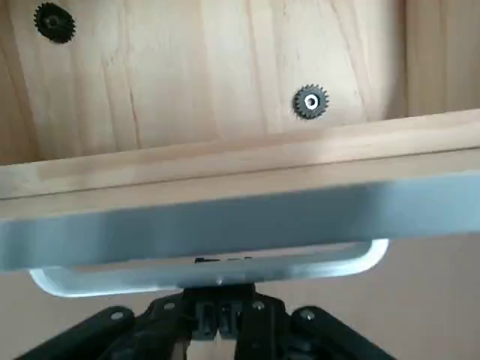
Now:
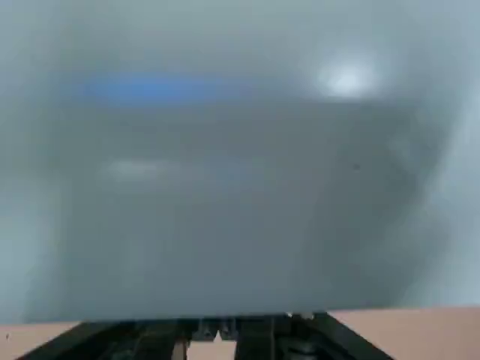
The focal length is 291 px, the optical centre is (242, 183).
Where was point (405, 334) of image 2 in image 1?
[430, 242]
